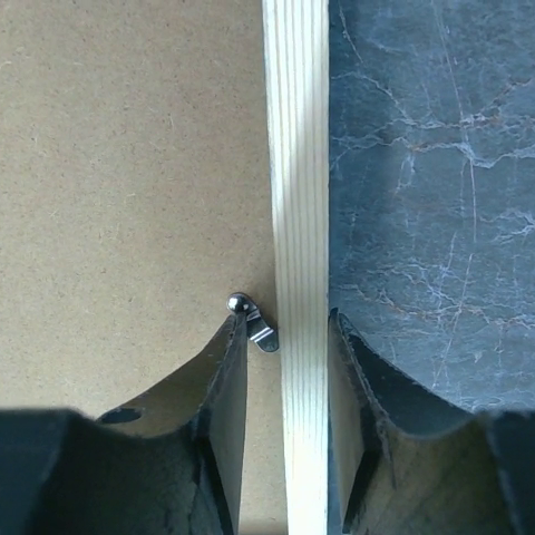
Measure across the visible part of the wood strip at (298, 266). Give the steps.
True size ≈ 1.5 cm
Edge pixels: (275, 267), (326, 266)
Size in the image = √((326 - 275)² + (267 - 266)²) = 51 px
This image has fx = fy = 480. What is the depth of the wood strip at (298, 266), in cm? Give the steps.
Depth = focal length · true size / size in the image = 480 · 1.5 / 51 = 14.1 cm
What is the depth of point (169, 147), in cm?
13.0
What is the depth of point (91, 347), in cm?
15.9
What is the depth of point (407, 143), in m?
0.136
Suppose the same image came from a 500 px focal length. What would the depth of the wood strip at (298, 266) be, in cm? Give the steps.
Depth = focal length · true size / size in the image = 500 · 1.5 / 51 = 14.7 cm
